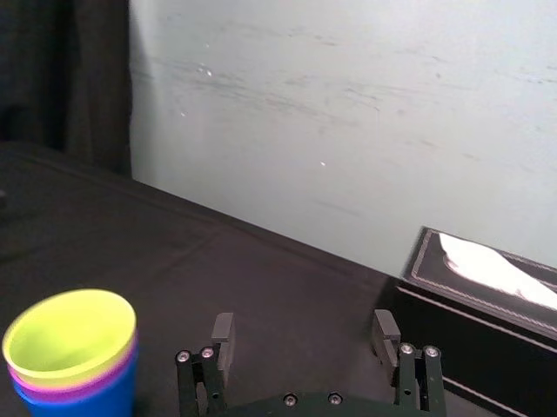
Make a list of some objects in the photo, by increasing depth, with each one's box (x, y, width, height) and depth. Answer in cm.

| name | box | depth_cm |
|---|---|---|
| purple plastic cup | [8, 336, 130, 67] | 17.6 |
| yellow plastic cup | [3, 289, 133, 98] | 22.4 |
| black leather tissue box | [385, 228, 172, 189] | 26.7 |
| white tissue | [440, 234, 117, 75] | 31.4 |

